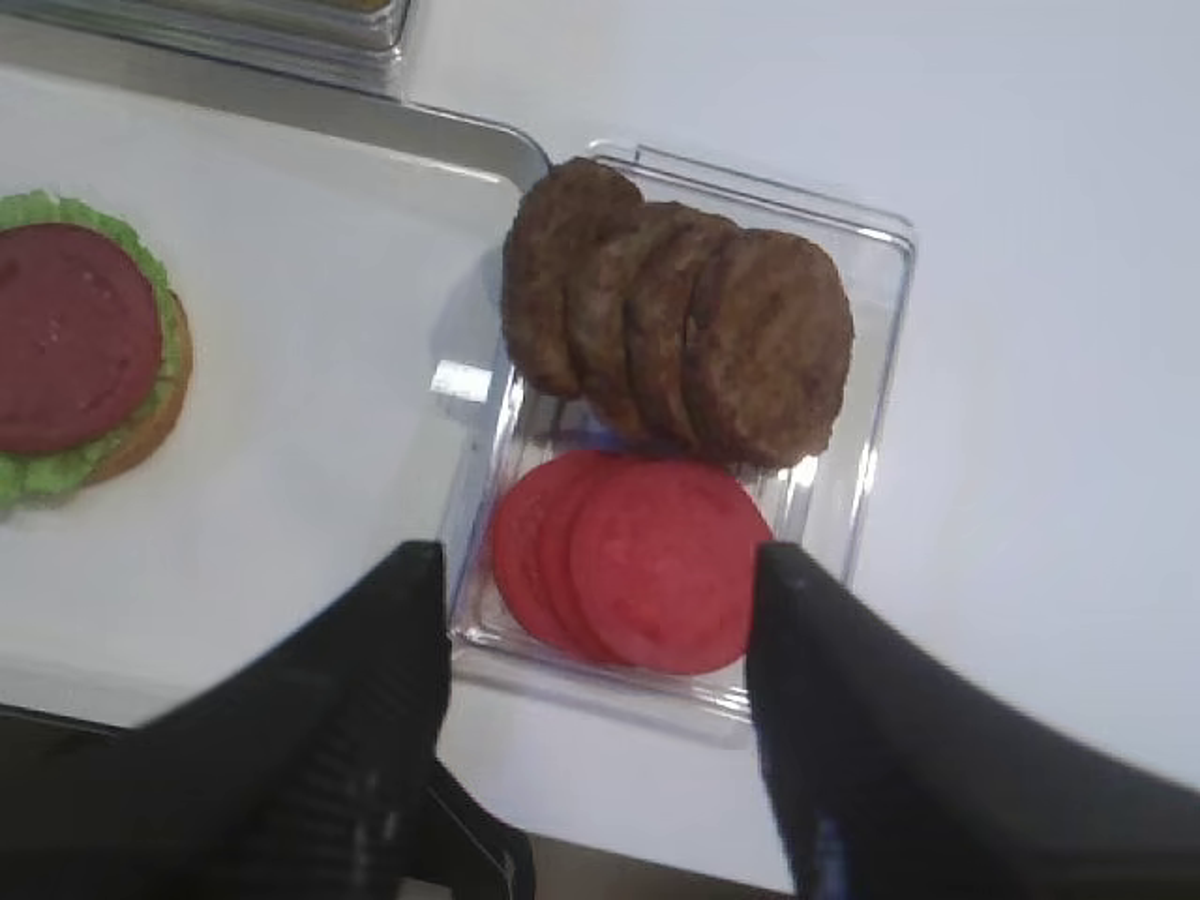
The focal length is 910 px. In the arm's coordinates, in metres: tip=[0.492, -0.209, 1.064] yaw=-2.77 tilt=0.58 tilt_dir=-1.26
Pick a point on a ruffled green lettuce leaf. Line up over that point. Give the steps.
Ruffled green lettuce leaf: at (27, 477)
Where the gripper would land: (574, 608)
Offset right in the image ≈ -0.191 m
Offset up in the image ≈ 0.044 m
Image right, in the arm's axes = (cos(yaw), sin(yaw)) = (cos(-2.77), sin(-2.77)) = (-0.932, -0.363)
Image up, in the arm's axes = (-sin(yaw), cos(yaw)) = (0.363, -0.932)
Move = offset right · image right + offset up · image up = -0.191 · (-0.932, -0.363) + 0.044 · (0.363, -0.932) = (0.194, 0.028) m
New position = tip + move = (0.492, -0.209) + (0.194, 0.028) = (0.686, -0.181) m
Length of the move = √(0.194² + 0.028²) = 0.196 m
Lined up before the move (within 0.02 m)? 0.196 ≥ 0.02, so no
